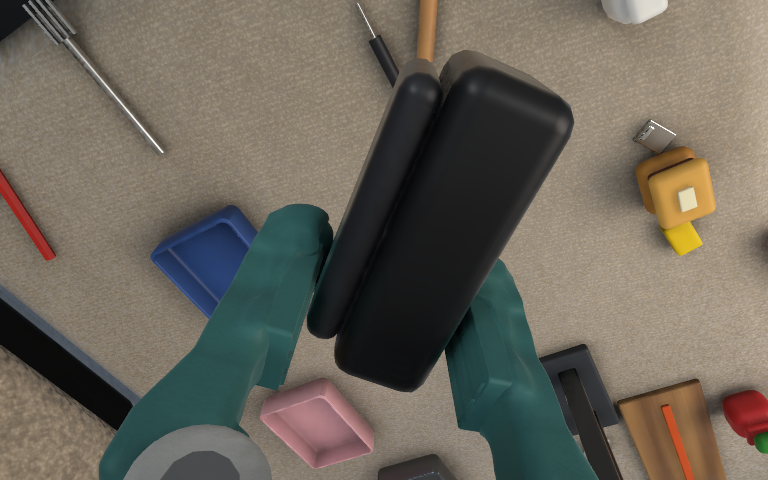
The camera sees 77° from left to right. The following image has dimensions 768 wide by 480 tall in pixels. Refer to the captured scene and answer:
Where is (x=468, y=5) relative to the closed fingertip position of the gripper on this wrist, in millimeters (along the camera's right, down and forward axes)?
(58, -170, 211)

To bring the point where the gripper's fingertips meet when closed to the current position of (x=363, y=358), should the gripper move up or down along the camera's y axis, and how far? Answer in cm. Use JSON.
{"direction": "down", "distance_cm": 1.8}

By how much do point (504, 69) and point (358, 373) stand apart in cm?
6.7

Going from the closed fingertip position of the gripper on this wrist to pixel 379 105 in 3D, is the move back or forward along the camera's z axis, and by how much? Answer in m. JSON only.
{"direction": "forward", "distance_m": 0.251}

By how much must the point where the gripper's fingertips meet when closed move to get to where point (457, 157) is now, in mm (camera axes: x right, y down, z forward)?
(12, -20, -43)

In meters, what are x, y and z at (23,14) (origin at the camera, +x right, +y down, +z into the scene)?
(-0.480, -0.300, 0.638)

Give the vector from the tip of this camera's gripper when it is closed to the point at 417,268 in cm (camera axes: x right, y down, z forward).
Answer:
(0.6, -0.1, -3.3)

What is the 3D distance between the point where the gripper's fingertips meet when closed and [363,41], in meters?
0.27

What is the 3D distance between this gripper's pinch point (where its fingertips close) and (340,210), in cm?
30.9

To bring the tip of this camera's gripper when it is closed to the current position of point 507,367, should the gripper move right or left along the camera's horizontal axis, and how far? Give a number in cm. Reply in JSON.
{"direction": "right", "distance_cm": 2.4}

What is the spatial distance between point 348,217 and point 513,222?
0.03 meters

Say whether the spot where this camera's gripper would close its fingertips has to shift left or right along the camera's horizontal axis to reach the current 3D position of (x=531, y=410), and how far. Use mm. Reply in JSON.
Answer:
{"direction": "right", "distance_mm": 27}

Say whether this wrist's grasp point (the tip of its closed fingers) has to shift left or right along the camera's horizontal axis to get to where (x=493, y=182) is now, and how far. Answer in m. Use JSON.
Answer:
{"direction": "right", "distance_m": 0.018}

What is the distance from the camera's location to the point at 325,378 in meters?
0.55

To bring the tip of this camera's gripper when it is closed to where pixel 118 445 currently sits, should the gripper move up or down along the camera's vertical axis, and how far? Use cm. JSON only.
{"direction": "down", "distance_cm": 2.0}

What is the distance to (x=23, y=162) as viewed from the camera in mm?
410

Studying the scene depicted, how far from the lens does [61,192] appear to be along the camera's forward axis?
42.5cm

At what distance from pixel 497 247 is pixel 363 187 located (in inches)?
1.06

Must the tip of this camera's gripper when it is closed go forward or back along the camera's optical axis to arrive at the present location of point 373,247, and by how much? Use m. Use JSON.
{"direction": "back", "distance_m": 0.030}

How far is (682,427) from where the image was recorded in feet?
1.88
